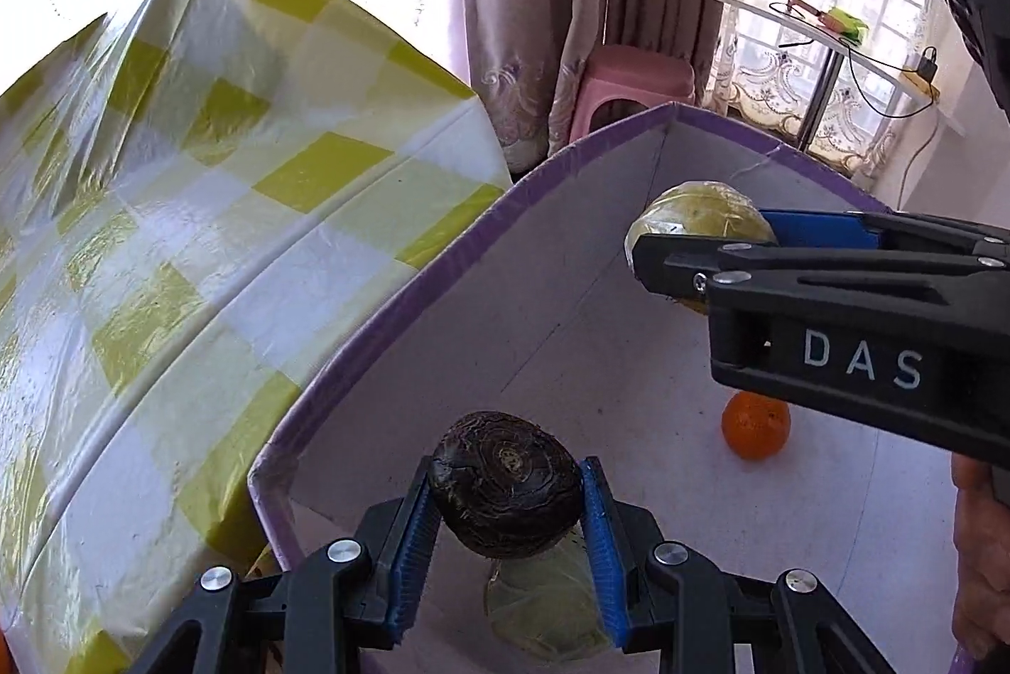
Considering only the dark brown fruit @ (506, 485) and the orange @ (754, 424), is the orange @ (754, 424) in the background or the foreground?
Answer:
the background
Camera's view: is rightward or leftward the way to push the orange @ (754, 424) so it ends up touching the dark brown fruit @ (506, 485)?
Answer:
leftward
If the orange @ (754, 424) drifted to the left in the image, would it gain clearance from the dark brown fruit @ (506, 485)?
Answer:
no
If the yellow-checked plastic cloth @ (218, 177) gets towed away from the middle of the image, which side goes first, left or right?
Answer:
left
